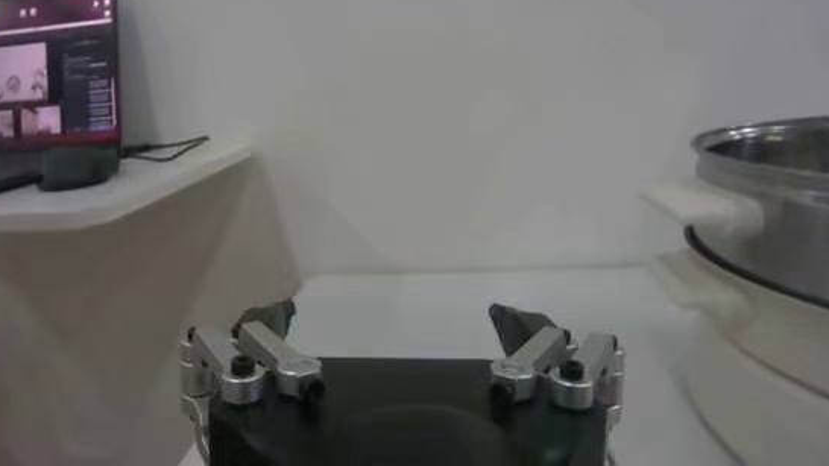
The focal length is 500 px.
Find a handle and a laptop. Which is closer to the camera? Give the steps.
Handle: pixel (700, 205), depth ~ 32.1 cm
Laptop: pixel (15, 49), depth ~ 74.5 cm
Depths: 32.1 < 74.5
Closer: handle
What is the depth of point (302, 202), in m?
0.757
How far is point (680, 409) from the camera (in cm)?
41.6
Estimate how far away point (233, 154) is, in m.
0.670
